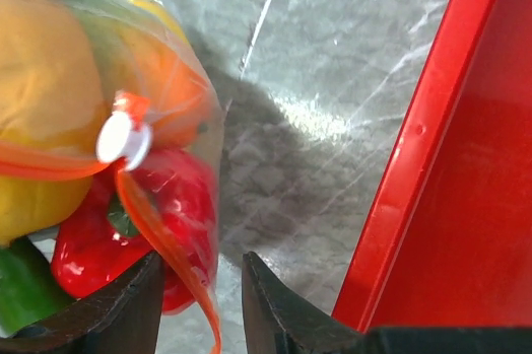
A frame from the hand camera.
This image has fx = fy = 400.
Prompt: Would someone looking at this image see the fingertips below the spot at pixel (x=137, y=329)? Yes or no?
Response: No.

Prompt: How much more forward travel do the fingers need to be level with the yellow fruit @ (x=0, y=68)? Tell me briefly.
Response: About 2.2 cm along the axis.

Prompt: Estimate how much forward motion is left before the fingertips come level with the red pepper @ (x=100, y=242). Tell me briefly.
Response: Estimated 0.7 cm.

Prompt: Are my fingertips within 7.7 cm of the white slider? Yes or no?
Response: Yes

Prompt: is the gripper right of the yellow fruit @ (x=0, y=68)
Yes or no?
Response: Yes

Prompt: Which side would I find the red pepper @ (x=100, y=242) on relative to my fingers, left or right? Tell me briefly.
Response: Left, no doubt.

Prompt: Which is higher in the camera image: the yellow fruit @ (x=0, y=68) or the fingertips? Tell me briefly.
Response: The yellow fruit @ (x=0, y=68) is higher in the camera image.

